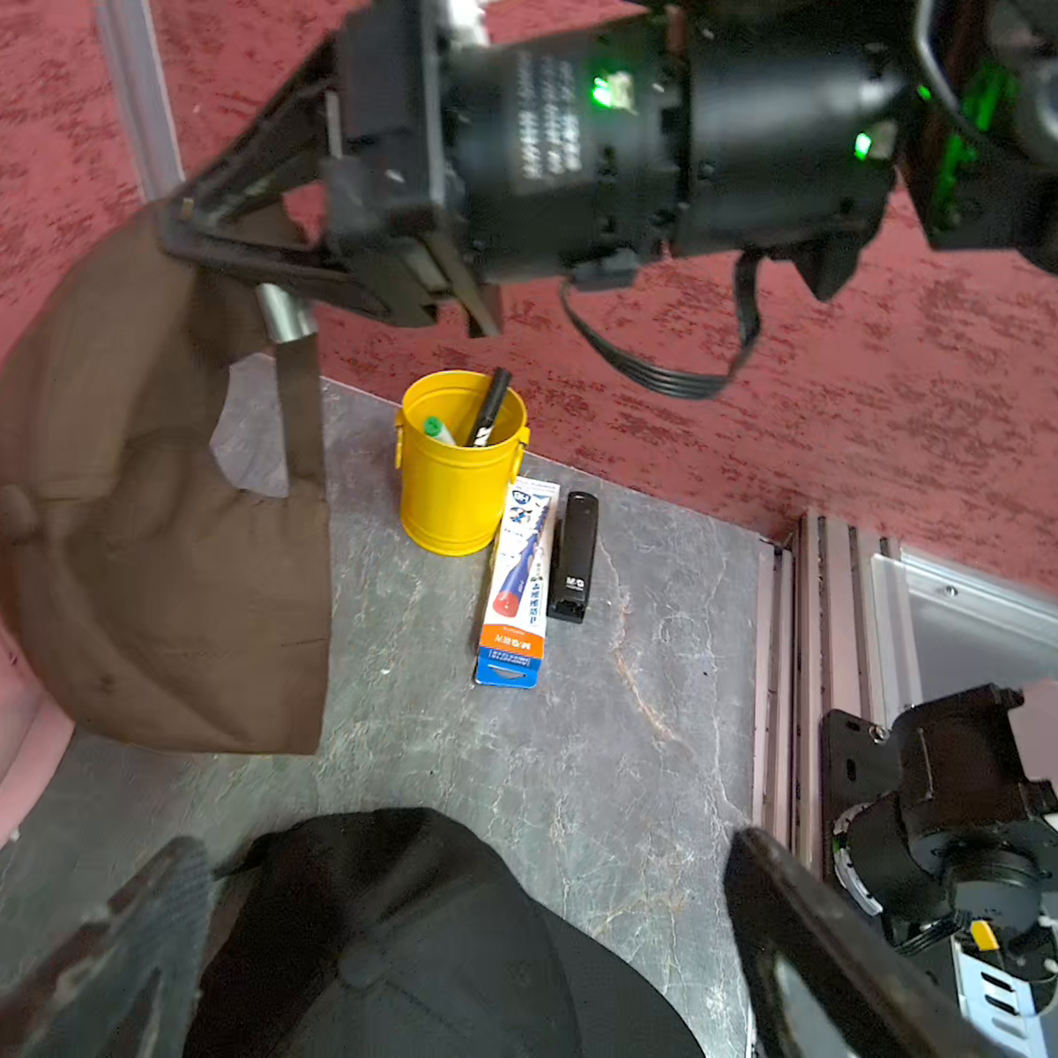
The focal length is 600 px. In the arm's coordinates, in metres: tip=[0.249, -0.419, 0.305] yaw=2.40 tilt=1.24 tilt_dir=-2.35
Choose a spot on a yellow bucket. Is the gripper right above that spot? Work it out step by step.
Yellow bucket: pixel (452, 479)
Where the gripper would land: (421, 1014)
Gap right in the image ≈ 0.009 m
Gap up in the image ≈ 0.310 m
Image right, in the arm's axes = (cos(yaw), sin(yaw)) = (cos(2.40), sin(2.40)) = (-0.737, 0.675)
Image up, in the arm's axes = (-sin(yaw), cos(yaw)) = (-0.675, -0.737)
Move = gap right × image right + gap up × image up = 0.009 × (-0.737, 0.675) + 0.310 × (-0.675, -0.737) = (-0.216, -0.222) m
New position = tip + move = (0.249, -0.419) + (-0.216, -0.222) = (0.033, -0.641) m
Length of the move = √((-0.216)² + (-0.222)²) = 0.310 m
Lined up (within 0.02 m)? 0.310 ≥ 0.02, so no
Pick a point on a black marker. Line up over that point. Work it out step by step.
Black marker: pixel (500, 380)
Where the gripper would land: (421, 1014)
Gap right in the image ≈ 0.043 m
Gap up in the image ≈ 0.376 m
Image right, in the arm's axes = (cos(yaw), sin(yaw)) = (cos(2.40), sin(2.40)) = (-0.737, 0.675)
Image up, in the arm's axes = (-sin(yaw), cos(yaw)) = (-0.675, -0.737)
Move = gap right × image right + gap up × image up = 0.043 × (-0.737, 0.675) + 0.376 × (-0.675, -0.737) = (-0.285, -0.248) m
New position = tip + move = (0.249, -0.419) + (-0.285, -0.248) = (-0.036, -0.667) m
Length of the move = √((-0.285)² + (-0.248)²) = 0.378 m
Lined up to begin with (within 0.02 m)? 0.378 ≥ 0.02, so no
